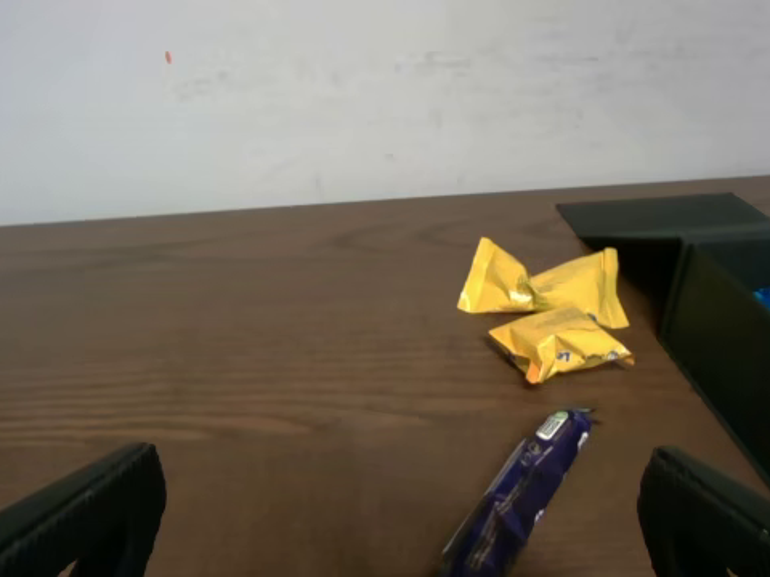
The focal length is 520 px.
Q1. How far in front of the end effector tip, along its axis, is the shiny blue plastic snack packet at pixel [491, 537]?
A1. About 8.7 cm.

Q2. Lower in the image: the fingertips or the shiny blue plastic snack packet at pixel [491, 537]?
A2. The shiny blue plastic snack packet at pixel [491, 537].

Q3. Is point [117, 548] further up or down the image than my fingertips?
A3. Down.

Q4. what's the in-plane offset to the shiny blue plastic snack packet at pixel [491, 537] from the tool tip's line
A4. Right by 4.3 cm / down by 12.8 cm.

